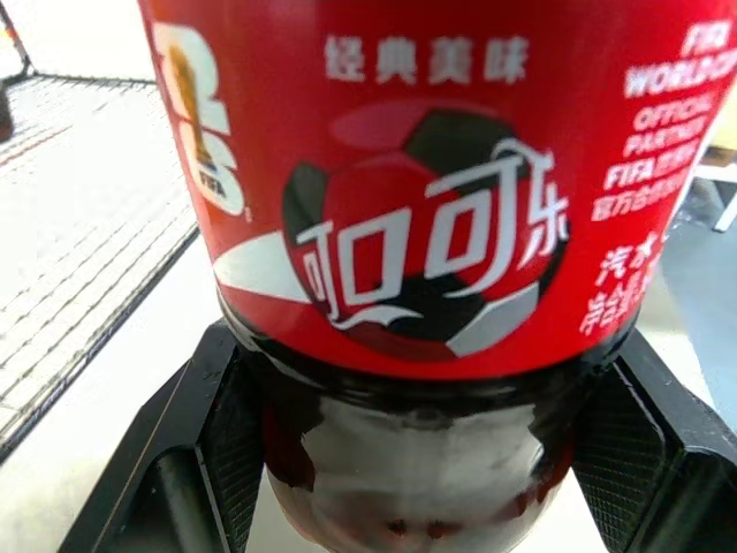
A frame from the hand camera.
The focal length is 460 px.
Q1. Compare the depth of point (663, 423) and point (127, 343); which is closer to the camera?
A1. Point (663, 423).

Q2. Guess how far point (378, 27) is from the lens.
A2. Roughly 1.5 in.

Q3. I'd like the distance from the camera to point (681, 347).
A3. Roughly 6.7 in.

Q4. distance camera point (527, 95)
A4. Roughly 1.6 in.

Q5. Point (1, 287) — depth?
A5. Roughly 8.1 in.

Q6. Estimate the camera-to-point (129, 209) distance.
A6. Roughly 9.9 in.

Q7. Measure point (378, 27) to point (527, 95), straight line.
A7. Roughly 0.6 in.

